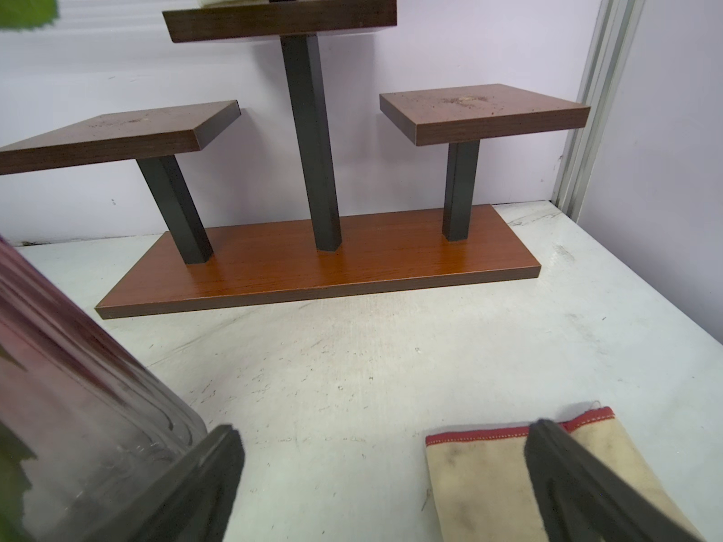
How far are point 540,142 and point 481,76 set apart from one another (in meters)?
0.130

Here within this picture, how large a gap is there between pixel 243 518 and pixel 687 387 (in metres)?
0.322

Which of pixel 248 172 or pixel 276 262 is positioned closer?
pixel 276 262

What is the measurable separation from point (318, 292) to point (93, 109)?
352 millimetres

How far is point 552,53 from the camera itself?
1.177 ft

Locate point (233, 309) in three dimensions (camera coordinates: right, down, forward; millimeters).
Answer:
(-133, 38, 331)

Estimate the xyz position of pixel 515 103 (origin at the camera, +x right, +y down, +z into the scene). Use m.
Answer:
(0.139, -0.140, 0.261)

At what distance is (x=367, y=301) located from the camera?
32.4cm

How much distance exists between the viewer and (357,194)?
0.441 m

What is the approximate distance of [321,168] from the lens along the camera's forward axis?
0.318m

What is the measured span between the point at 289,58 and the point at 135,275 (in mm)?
286

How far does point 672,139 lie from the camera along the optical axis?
0.290 meters

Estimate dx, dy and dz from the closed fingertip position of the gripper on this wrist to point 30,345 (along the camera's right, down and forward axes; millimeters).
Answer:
(-115, -26, 11)

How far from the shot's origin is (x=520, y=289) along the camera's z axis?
1.036ft

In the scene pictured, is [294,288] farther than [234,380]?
Yes

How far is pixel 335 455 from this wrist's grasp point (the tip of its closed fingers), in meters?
0.132

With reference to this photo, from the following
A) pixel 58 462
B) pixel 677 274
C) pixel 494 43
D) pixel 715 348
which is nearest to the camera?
pixel 58 462

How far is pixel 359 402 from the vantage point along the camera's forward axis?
0.235 meters

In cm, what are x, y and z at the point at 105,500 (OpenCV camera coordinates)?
(-10.1, 8.5, 12.9)

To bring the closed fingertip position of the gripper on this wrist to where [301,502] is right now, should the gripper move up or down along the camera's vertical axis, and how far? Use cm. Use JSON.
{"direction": "down", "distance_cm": 8.2}

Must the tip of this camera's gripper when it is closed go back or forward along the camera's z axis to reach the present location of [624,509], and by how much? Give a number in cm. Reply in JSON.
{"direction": "back", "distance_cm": 3.6}

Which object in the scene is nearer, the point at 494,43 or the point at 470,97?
the point at 470,97

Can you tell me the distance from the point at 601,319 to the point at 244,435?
32.3cm

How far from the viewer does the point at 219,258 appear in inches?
15.16

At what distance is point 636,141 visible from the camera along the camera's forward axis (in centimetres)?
33.2

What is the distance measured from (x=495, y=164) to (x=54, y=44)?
1.797 ft

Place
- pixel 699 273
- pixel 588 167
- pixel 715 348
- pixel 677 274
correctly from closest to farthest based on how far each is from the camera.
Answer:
pixel 715 348
pixel 699 273
pixel 677 274
pixel 588 167
